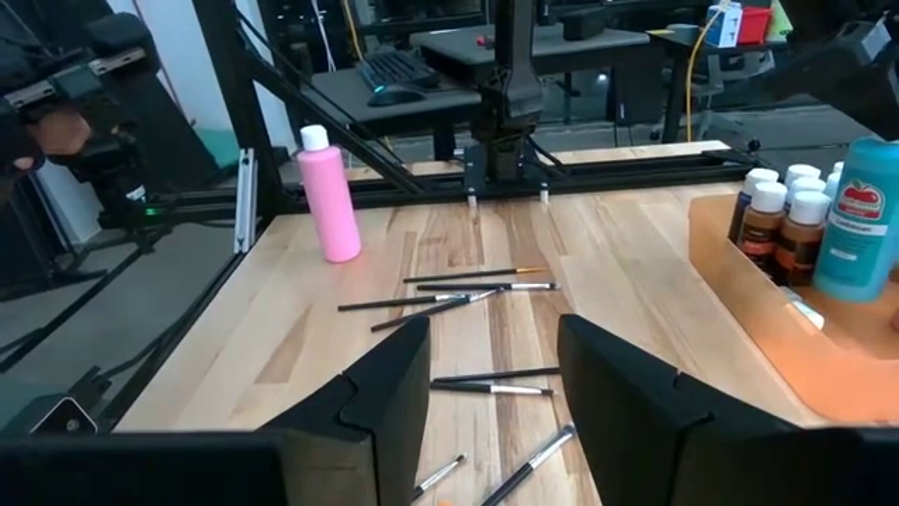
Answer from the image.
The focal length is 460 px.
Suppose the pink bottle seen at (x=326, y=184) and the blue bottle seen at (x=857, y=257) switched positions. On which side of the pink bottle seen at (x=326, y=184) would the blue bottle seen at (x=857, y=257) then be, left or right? Left
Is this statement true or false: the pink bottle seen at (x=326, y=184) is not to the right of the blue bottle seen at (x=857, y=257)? True
